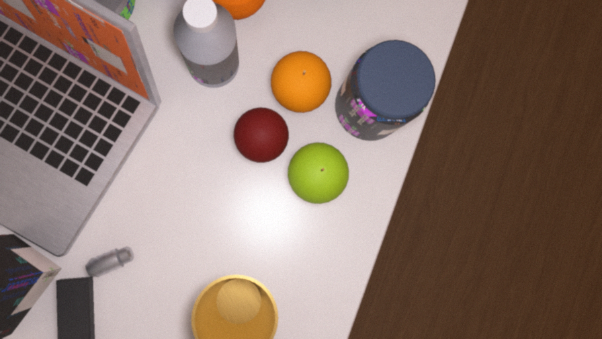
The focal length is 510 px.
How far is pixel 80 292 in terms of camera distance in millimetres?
553

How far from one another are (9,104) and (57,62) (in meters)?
0.069

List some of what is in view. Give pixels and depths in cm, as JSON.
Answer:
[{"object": "bottle", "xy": [207, 42], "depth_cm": 48.6}, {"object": "plug", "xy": [109, 261], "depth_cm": 55.4}, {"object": "cup", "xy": [234, 310], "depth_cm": 57.8}, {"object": "jar", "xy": [385, 90], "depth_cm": 49.2}]

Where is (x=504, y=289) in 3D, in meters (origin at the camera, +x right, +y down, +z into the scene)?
(0.623, 0.367, 1.568)

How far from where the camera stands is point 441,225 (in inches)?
61.86

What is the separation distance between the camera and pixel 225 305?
57.8 centimetres

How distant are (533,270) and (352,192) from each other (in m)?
1.208

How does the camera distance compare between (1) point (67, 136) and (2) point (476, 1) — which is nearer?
(1) point (67, 136)

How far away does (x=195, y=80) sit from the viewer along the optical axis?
60.3cm

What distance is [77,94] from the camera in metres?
0.578

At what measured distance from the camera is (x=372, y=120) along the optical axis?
0.512 m

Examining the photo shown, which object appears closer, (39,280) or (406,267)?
(39,280)

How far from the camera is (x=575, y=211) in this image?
1.613m

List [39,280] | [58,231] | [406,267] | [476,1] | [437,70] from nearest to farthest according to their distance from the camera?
[39,280] < [58,231] < [437,70] < [406,267] < [476,1]

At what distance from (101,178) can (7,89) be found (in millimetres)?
145

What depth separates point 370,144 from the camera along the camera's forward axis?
0.615m

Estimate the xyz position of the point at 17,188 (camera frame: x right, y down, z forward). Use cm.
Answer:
(-31.1, 2.1, 56.3)

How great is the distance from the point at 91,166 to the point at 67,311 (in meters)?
0.157
